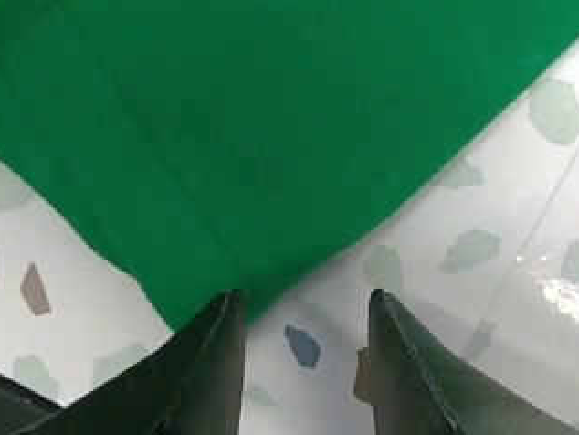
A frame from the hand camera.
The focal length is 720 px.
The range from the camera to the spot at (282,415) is 18.1 centimeters.
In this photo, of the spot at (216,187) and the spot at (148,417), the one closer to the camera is the spot at (148,417).
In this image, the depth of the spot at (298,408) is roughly 18.0 centimeters.
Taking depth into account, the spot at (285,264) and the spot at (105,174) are 4.7 centimeters apart.
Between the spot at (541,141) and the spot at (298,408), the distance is 8.7 centimeters.
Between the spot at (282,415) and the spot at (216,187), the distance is 6.1 centimeters.
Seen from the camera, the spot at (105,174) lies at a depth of 17.0 centimeters.
